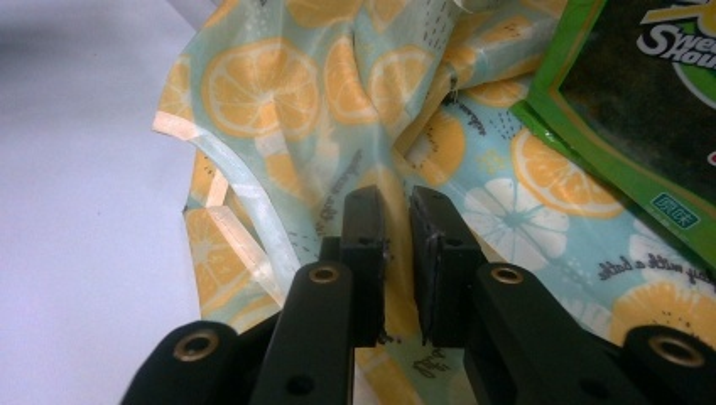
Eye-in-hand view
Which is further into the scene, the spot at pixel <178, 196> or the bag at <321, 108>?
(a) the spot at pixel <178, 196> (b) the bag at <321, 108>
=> (a) the spot at pixel <178, 196>
